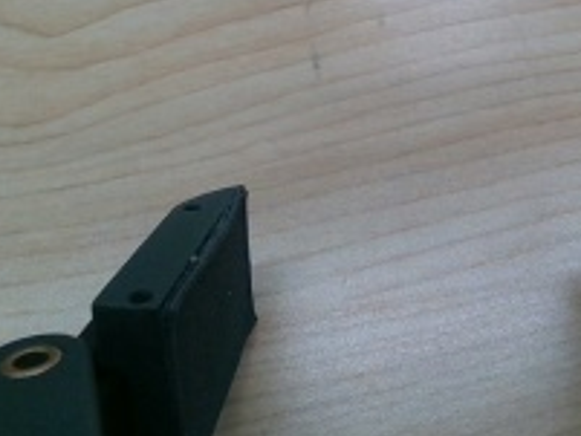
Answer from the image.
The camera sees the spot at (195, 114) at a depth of 13 centimetres.
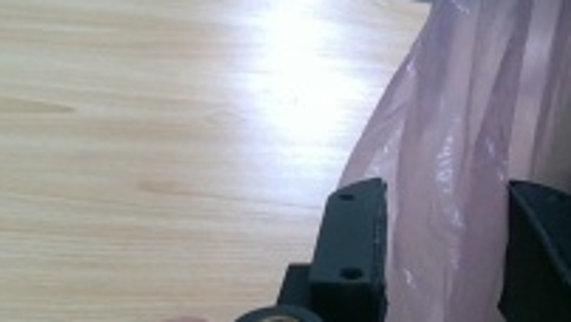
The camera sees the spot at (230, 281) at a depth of 25 centimetres.
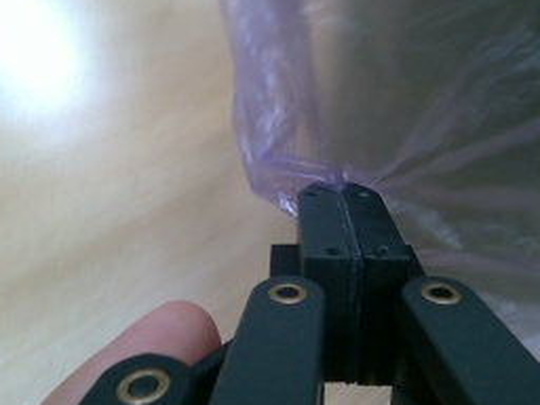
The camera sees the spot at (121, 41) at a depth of 27 centimetres.
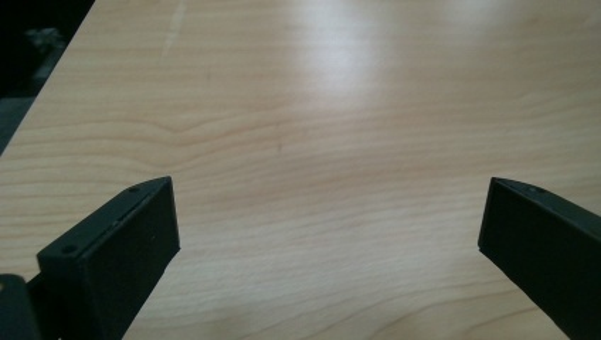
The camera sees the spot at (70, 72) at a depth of 20 centimetres.
